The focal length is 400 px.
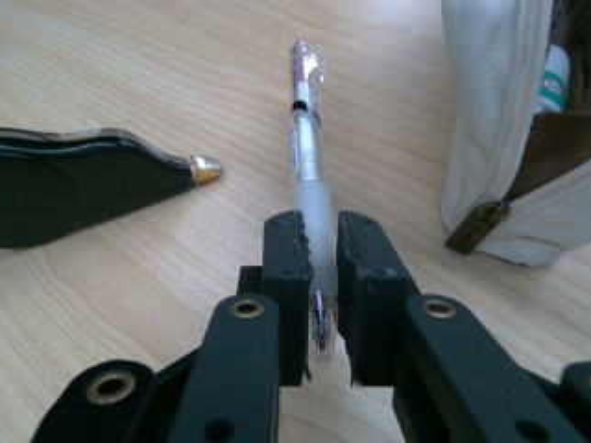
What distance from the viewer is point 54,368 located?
130 millimetres

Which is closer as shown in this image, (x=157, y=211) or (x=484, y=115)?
(x=484, y=115)

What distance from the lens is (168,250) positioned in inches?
6.16

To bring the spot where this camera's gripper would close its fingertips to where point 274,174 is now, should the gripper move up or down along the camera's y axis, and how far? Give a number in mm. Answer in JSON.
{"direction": "up", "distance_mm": 27}

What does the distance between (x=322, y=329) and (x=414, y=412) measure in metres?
0.026

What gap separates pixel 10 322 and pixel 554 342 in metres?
0.187

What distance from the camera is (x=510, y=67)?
0.099 meters

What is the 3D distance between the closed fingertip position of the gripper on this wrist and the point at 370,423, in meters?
0.057

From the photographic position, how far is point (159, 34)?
251mm

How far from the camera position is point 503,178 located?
0.398 ft

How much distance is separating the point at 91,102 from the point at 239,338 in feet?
0.649

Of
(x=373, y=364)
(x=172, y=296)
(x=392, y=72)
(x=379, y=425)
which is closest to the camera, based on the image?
(x=373, y=364)

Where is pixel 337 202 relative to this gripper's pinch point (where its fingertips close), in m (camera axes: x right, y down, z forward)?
(0.011, -0.015, 0.058)

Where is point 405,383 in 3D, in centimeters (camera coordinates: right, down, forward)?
(2.0, 3.0, 7.4)

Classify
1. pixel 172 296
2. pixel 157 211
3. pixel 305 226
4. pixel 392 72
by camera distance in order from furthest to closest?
pixel 392 72
pixel 157 211
pixel 172 296
pixel 305 226

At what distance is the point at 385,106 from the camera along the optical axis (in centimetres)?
20.6

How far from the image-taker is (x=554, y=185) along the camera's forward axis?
118 mm

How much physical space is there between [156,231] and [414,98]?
0.145m

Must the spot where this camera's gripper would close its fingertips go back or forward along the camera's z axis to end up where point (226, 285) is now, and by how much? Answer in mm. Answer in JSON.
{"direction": "forward", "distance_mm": 35}

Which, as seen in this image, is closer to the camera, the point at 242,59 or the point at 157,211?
the point at 157,211

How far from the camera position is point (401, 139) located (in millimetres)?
192

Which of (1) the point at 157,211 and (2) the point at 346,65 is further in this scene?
(2) the point at 346,65

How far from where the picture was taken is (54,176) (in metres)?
0.136

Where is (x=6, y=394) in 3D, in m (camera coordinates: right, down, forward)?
(-0.092, 0.055, 0.125)

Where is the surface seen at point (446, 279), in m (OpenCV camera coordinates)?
(0.055, 0.021, 0.148)

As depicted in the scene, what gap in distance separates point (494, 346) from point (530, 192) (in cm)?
8.0

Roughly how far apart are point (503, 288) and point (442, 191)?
1.88 inches
